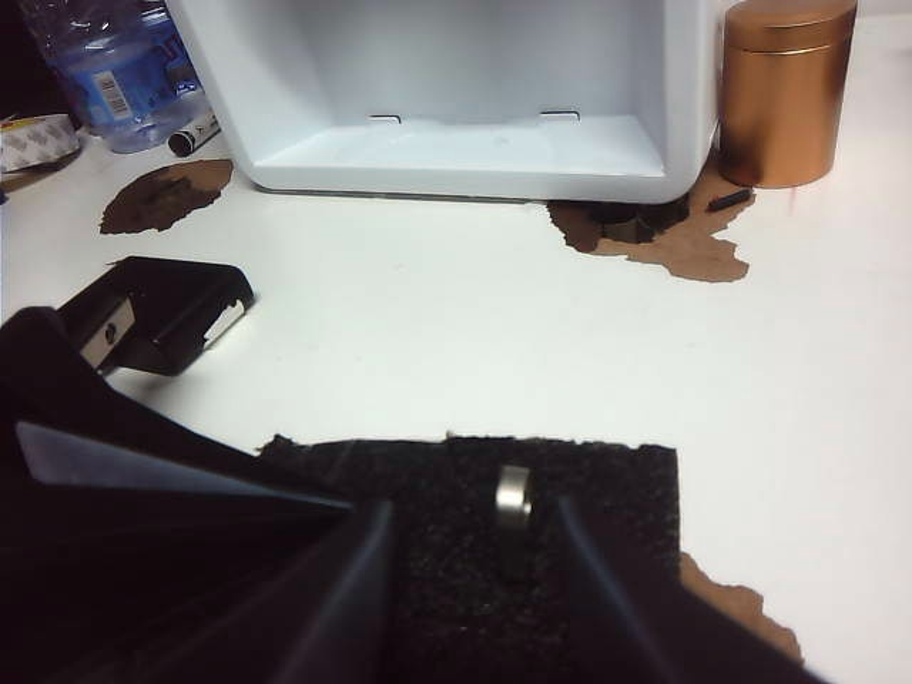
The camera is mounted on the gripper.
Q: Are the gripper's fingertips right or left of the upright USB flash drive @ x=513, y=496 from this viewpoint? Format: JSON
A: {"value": "left"}
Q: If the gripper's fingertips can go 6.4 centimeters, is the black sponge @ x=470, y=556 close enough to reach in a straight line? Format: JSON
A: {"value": true}
